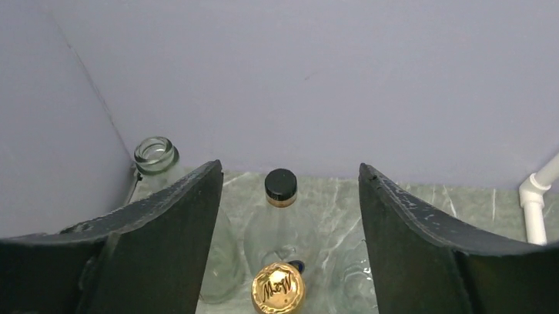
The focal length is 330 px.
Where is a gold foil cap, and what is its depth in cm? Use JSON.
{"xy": [279, 286], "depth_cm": 17.1}
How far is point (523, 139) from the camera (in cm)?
50.3
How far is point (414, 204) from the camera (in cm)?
9.7
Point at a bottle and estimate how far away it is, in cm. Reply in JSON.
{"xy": [281, 237], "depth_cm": 34.7}
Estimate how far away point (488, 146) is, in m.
0.518
